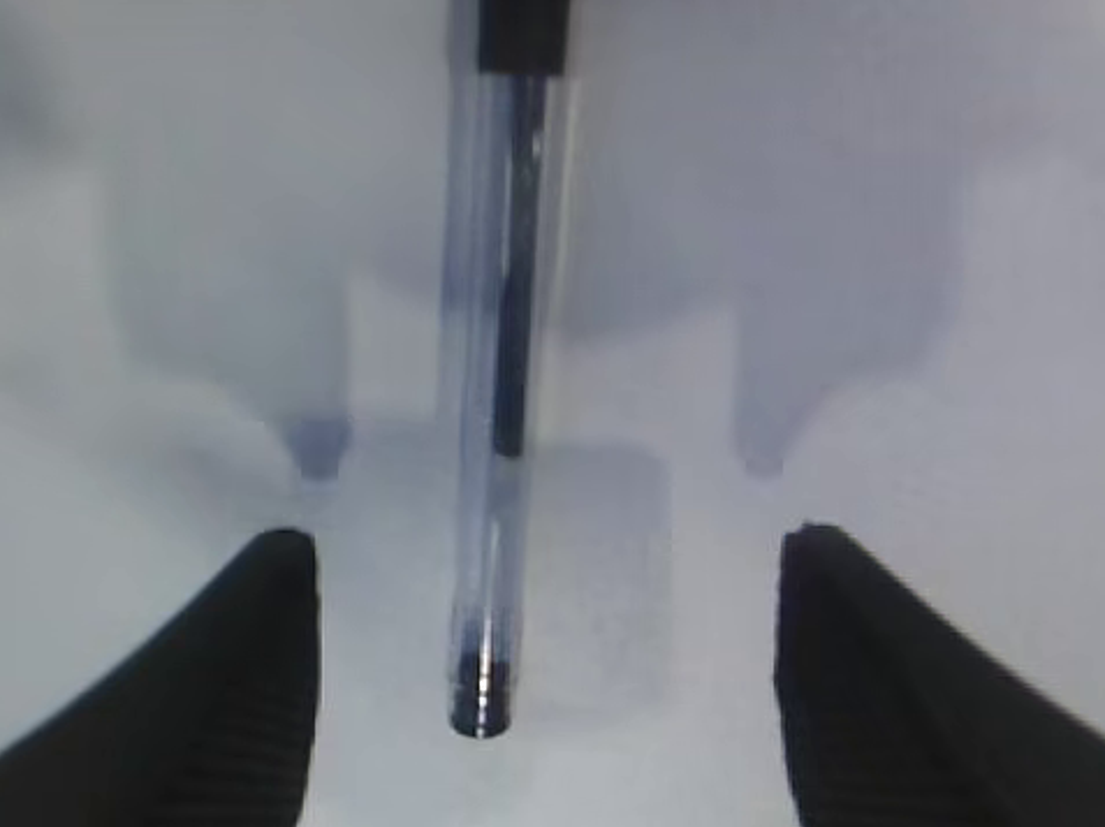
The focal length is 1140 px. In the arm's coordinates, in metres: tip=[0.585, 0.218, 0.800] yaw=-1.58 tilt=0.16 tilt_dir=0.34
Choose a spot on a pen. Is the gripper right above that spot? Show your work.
Pen: pixel (506, 255)
Going straight down, the gripper lands at: (554, 518)
Offset right in the picture ≈ -0.006 m
Offset up in the picture ≈ 0.034 m
Picture right, in the arm's axes = (cos(yaw), sin(yaw)) = (cos(-1.58), sin(-1.58)) = (-0.009, -1.000)
Picture up, in the arm's axes = (-sin(yaw), cos(yaw)) = (1.000, -0.009)
Move = offset right × picture right + offset up × picture up = -0.006 × (-0.009, -1.000) + 0.034 × (1.000, -0.009) = (0.034, 0.006) m
New position = tip + move = (0.585, 0.218) + (0.034, 0.006) = (0.619, 0.224) m
Distance to move = √(0.034² + 0.006²) = 0.035 m
Lined up (within 0.02 m)? 0.035 ≥ 0.02, so no
